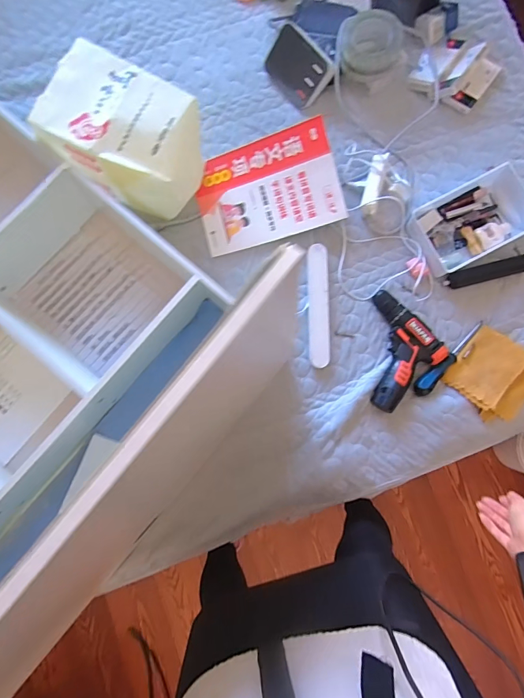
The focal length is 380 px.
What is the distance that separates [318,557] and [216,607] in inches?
22.55

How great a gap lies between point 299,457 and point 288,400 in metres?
0.115

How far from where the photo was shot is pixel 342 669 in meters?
0.377

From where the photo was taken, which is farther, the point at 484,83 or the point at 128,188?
the point at 484,83

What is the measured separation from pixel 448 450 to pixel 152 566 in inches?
23.93

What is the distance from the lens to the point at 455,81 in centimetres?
78.0

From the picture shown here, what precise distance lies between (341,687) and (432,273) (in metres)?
0.695

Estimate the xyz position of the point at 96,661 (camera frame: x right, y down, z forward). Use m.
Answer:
(-0.463, 0.876, 1.066)

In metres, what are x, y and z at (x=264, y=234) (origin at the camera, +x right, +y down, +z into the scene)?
(0.004, -0.239, 0.794)

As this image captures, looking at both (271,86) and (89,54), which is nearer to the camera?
(89,54)

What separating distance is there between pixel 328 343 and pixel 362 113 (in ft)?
1.735

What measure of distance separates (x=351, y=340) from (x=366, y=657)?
52.9 centimetres

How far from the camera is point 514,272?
2.518 ft

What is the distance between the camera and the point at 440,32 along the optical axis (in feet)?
2.671

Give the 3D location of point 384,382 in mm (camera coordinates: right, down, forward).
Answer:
(239, 66, 741)

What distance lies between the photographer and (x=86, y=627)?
3.497 ft

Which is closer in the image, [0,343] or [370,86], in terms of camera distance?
[0,343]

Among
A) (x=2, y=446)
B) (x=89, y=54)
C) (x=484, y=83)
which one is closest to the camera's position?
(x=89, y=54)

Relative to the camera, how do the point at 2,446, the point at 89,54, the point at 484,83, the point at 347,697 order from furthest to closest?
the point at 484,83 → the point at 2,446 → the point at 89,54 → the point at 347,697

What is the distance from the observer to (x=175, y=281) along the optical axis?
30.62 inches

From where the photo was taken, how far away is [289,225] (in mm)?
787

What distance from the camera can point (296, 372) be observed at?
2.596ft

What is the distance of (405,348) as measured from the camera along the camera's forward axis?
0.752m
